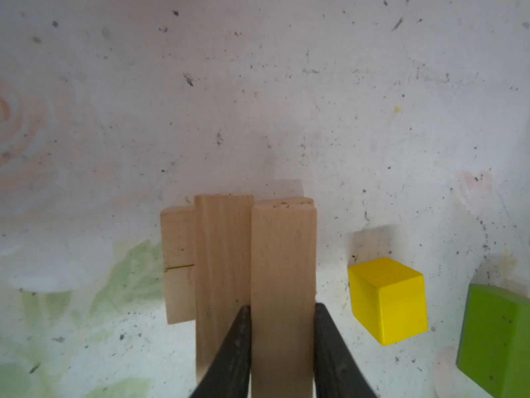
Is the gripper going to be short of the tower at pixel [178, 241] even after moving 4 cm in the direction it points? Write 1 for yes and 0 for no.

0

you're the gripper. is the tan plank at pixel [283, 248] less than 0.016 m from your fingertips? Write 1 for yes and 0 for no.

0

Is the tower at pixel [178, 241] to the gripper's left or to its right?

Left.

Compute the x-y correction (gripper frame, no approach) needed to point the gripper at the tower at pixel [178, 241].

Left by 4.8 cm and up by 2.2 cm.

